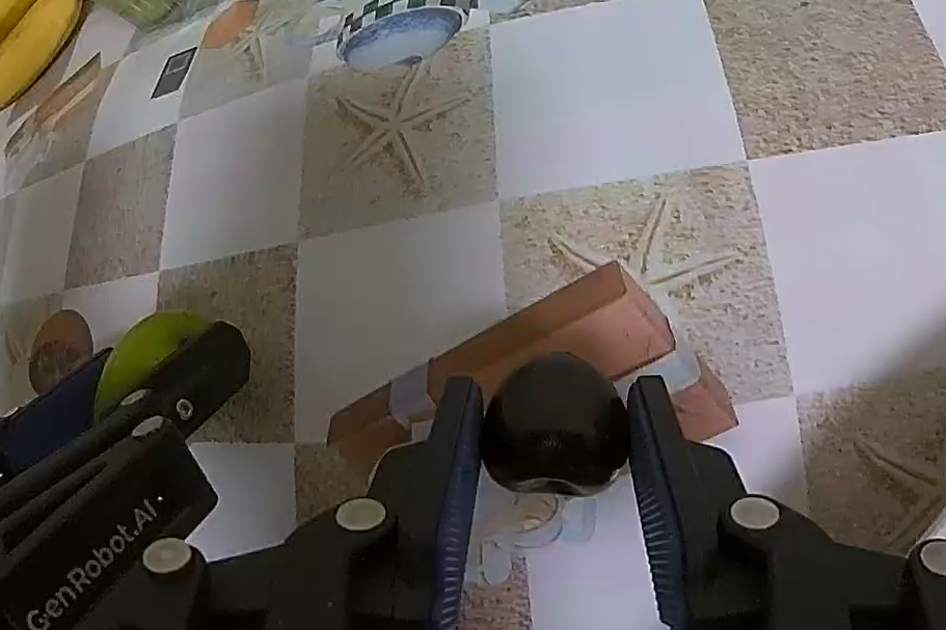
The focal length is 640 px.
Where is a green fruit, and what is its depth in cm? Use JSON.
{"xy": [161, 335], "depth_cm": 15.2}
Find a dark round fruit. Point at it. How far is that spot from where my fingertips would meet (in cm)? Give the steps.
Where the fingertips would meet: at (552, 407), depth: about 12.9 cm
Dark round fruit: at (552, 429), depth: about 11.2 cm
Ahead = object depth - fingertip depth = 11.2 - 12.9 = -1.7 cm
Right of the fingertips: about 0.0 cm
Down from the fingertips: about -0.1 cm
Total distance = sqrt(ahead^2 + right^2 + down^2) = sqrt((-1.7)^2 + 0.0^2 + (-0.1)^2) = 1.7 cm
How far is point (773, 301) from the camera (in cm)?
14.3
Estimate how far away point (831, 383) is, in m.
0.133
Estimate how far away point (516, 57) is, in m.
0.187
